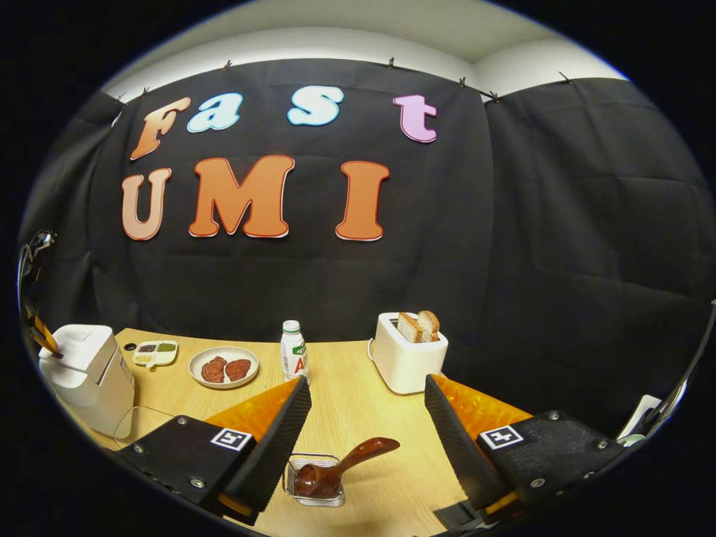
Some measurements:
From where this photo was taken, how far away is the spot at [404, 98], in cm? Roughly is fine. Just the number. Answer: 74
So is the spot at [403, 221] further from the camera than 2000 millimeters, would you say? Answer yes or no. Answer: No.
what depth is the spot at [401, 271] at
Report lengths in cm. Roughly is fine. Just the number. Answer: 86
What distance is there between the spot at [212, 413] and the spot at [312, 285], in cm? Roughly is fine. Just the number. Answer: 56
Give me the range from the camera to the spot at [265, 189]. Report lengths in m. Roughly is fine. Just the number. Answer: 0.73
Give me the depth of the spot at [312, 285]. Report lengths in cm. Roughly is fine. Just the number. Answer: 82
